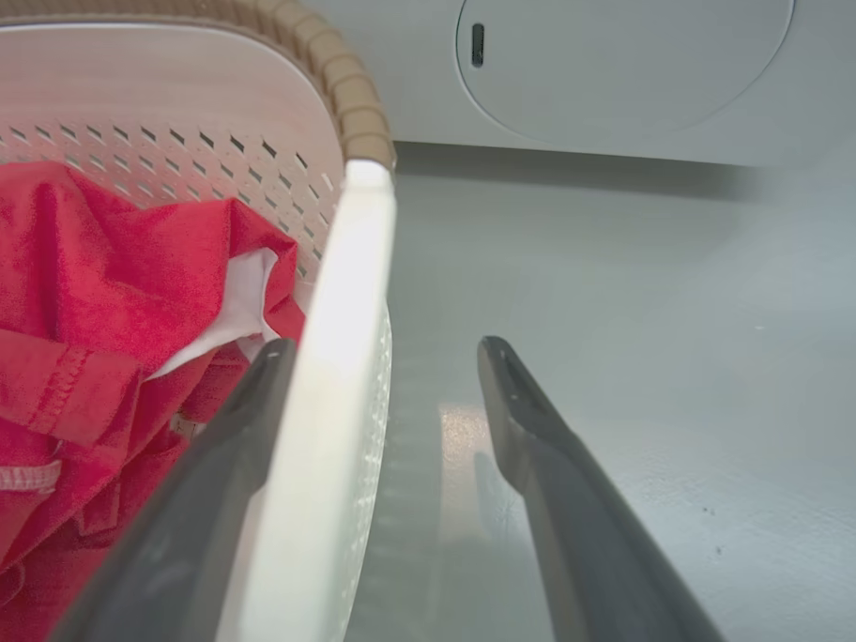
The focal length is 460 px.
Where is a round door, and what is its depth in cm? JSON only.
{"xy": [627, 52], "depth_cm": 17.6}
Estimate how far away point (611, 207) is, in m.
0.248
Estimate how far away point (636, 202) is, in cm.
24.6
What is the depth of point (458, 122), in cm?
22.9
